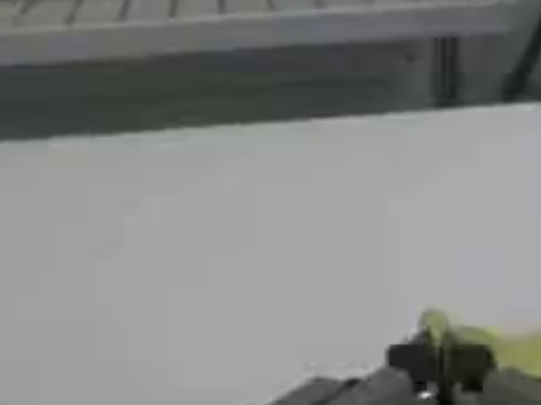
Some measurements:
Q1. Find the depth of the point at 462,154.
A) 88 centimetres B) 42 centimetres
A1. B)

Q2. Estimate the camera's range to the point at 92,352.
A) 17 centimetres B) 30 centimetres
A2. B)

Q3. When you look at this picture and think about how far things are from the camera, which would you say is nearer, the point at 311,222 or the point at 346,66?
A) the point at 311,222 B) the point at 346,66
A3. A)

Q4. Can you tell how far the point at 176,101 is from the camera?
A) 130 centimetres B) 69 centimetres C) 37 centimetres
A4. A)

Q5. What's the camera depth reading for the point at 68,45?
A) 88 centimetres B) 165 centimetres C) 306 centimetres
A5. A)

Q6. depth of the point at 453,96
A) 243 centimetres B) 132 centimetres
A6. B)

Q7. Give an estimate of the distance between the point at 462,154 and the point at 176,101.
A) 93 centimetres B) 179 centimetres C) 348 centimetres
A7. A)

